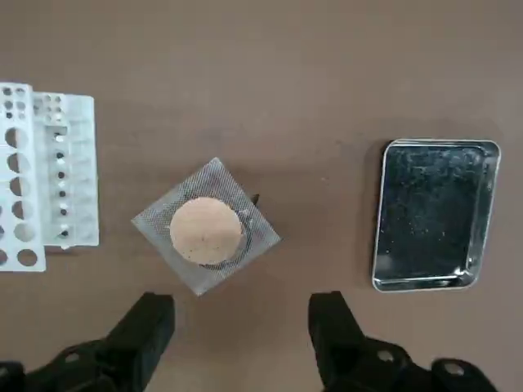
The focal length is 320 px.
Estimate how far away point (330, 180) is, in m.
0.509
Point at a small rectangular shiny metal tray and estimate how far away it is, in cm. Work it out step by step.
Position in the image: (438, 183)
Endpoints: (428, 288), (443, 140)
Apparent span = sqrt((443 - 428)**2 + (288 - 140)**2) = 149 px
Actual span ~ 26.3 cm
Distance from the camera = focal length * actual span / apparent span = 320 * 26.3 / 149 = 56.5 cm
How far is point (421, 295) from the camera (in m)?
0.579
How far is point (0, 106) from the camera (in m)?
0.343
